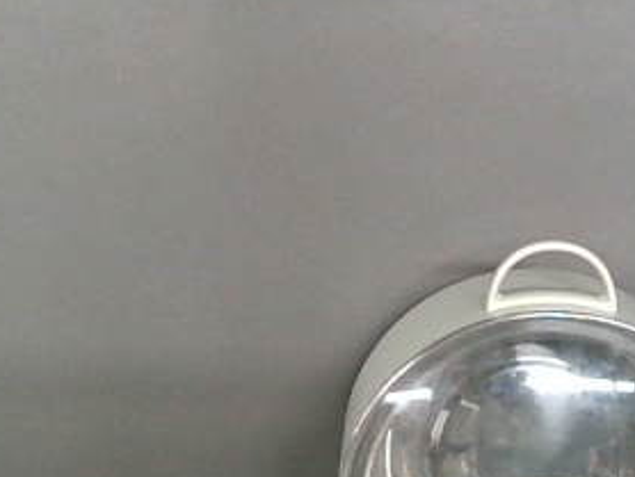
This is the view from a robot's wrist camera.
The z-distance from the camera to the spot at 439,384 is 0.564 metres.
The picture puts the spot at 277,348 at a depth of 0.626 metres.
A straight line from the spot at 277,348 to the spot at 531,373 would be 0.176 metres long.
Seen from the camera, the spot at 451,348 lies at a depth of 0.490 metres.
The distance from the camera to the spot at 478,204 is 0.598 metres.
